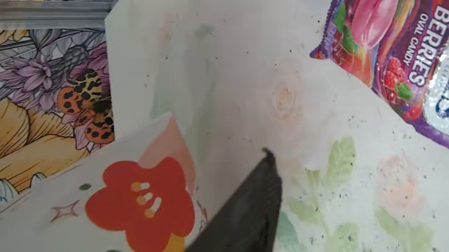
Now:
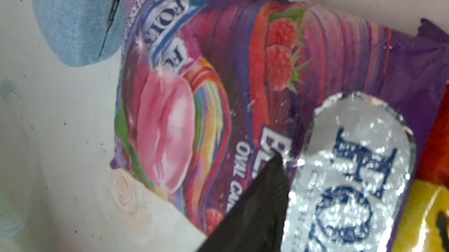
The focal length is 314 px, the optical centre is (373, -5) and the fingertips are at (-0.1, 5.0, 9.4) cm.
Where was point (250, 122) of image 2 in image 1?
[430, 3]
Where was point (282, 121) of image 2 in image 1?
[448, 2]
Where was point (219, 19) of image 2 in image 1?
out of view
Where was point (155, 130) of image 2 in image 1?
[369, 12]
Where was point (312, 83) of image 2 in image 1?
out of view
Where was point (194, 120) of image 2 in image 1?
[397, 2]
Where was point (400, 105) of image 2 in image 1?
out of view
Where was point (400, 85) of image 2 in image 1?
out of view
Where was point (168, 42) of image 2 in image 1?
out of view
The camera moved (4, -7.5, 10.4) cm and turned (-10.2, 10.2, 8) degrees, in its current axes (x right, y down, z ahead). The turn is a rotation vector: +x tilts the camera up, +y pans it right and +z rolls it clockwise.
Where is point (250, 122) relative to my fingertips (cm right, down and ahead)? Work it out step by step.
Match in image 1: (430, 3)
Lens distortion: small
With the camera's turn undone = (430, 3) rotated by (10.2, -10.2, -8) degrees = (371, -57)
Disparity in y = -57 - 122 = -179 px
Pixels from centre = -57 - (-5) = -52 px
Depth = (focal length * move down - pixels from centre * move ahead) / disparity = (314 * (-7.5) - (-52) * 10.4) / (-179) = (-2355 - (-540.8)) / (-179) = -1814.2 / (-179) = 10.1 cm
Right of the camera: about -4.0 cm
Down from the camera: about 3.9 cm
From the fingertips = (right, down, depth) - fingertips = (-4.0, 3.9, 10.1) - (-0.1, 5.0, 9.4) = (-3.9, -1.1, 0.7) cm
Would closing now pinch that exact spot? maybe
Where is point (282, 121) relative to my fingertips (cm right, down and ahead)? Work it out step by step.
Match in image 1: (448, 2)
Lens distortion: small
With the camera's turn undone = (448, 2) rotated by (10.2, -10.2, -8) degrees = (388, -60)
Disparity in y = -60 - 121 = -181 px
Pixels from centre = -60 - (-5) = -55 px
Depth = (focal length * move down - pixels from centre * move ahead) / disparity = (314 * (-7.5) - (-55) * 10.4) / (-181) = (-2355 - (-572)) / (-181) = -1783 / (-181) = 9.9 cm
Right of the camera: about -2.9 cm
Down from the camera: about 3.7 cm
From the fingertips = (right, down, depth) - fingertips = (-2.9, 3.7, 9.9) - (-0.1, 5.0, 9.4) = (-2.8, -1.3, 0.5) cm
Would closing now pinch that exact spot? maybe
